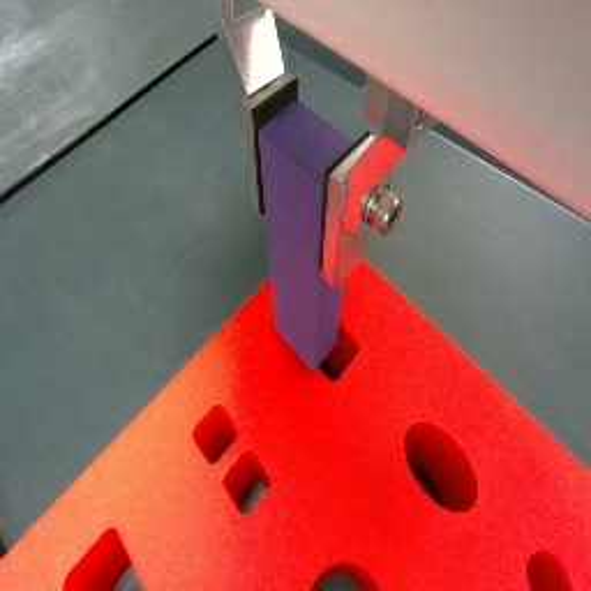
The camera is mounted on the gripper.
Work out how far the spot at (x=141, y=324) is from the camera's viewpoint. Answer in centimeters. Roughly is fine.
27 cm

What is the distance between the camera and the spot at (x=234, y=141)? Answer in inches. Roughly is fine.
14 in

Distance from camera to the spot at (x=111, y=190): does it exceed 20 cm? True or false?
true

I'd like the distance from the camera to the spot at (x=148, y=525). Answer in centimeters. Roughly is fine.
17 cm

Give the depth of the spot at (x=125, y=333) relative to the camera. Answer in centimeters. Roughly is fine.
27 cm

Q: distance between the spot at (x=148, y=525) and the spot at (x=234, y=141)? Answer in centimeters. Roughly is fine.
27 cm

